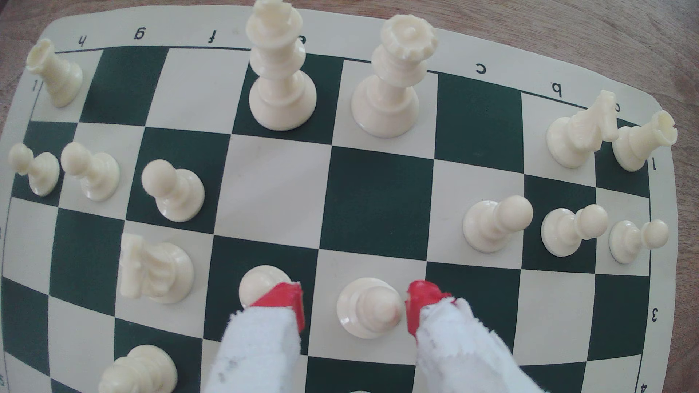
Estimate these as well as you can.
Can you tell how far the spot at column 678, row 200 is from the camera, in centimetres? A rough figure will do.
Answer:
The spot at column 678, row 200 sits about 18 centimetres away.
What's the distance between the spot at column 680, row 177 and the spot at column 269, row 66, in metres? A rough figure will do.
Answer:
I'd say 0.20 metres.
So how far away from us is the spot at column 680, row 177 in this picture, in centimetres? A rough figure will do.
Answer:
The camera is 18 centimetres from the spot at column 680, row 177.
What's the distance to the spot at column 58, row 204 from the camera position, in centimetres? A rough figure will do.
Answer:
Approximately 14 centimetres.
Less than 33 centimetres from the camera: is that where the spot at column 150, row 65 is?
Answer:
yep
